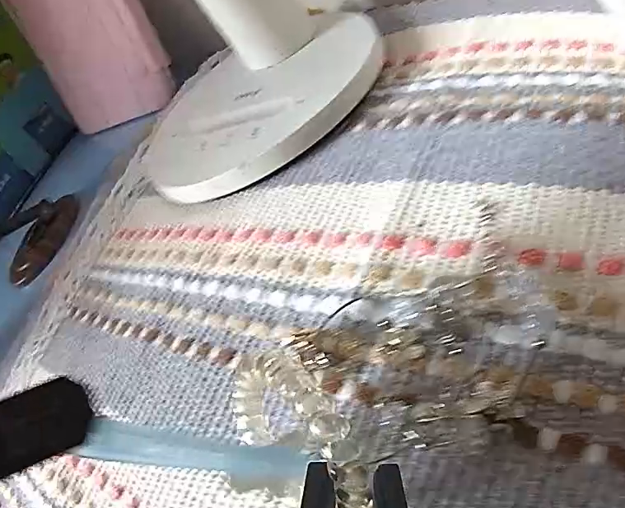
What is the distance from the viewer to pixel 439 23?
0.859 feet

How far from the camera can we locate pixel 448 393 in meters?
0.134

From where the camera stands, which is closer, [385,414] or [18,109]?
[385,414]

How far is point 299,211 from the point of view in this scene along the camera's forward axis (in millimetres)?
220

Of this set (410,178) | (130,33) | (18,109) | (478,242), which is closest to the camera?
(478,242)

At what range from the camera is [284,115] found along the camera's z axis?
0.812 feet

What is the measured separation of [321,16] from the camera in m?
0.309

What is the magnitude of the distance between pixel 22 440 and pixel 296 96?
0.207 meters

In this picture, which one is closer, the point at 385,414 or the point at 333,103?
the point at 385,414

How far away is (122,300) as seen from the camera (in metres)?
0.256

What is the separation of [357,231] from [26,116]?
20.53 inches

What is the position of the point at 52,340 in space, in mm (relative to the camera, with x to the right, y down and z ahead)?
(-160, 46, 278)

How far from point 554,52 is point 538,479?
187mm

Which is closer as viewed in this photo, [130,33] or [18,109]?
[130,33]

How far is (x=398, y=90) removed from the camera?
24.1 centimetres

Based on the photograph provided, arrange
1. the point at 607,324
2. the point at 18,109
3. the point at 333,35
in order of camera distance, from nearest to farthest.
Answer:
1. the point at 607,324
2. the point at 333,35
3. the point at 18,109

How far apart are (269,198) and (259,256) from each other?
35 mm

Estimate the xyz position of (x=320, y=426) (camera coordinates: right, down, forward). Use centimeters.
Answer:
(0.2, 5.1, 14.4)

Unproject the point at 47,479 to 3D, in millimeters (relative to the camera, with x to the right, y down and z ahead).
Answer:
(-134, 104, 206)

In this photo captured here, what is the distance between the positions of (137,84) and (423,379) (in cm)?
38.2

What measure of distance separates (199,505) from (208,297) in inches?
3.56

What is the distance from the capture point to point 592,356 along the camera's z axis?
11.9 centimetres

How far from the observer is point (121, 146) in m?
0.424
